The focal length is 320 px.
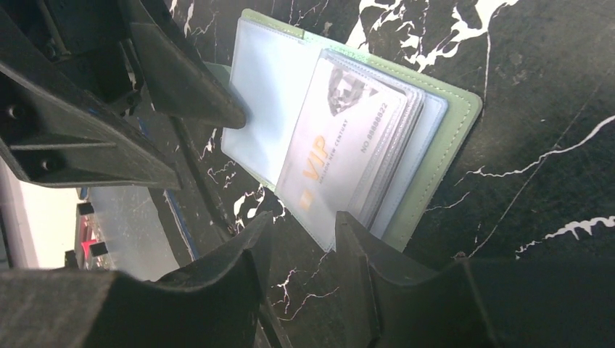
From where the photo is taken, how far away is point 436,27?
13.1 cm

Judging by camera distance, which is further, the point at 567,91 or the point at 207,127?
the point at 207,127

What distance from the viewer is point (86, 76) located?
0.18 meters

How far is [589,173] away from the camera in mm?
104

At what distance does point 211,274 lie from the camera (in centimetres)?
7.6

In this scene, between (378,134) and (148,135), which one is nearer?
(378,134)

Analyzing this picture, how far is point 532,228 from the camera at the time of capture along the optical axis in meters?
0.12

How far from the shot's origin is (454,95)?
0.13 meters

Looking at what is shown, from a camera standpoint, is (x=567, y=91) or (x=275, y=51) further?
(x=275, y=51)

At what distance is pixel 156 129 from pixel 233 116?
21.7cm

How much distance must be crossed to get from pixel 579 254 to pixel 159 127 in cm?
38.5

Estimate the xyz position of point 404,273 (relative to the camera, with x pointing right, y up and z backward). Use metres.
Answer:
(0.023, -0.023, -0.076)

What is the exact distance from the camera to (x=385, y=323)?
69mm

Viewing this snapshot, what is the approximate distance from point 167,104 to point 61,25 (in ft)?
0.23

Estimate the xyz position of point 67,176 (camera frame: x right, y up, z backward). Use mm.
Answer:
(-128, 0, -166)

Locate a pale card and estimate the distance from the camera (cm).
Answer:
(333, 159), 16.3 cm

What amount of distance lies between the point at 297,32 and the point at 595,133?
143 mm

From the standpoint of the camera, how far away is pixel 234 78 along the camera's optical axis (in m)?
0.21
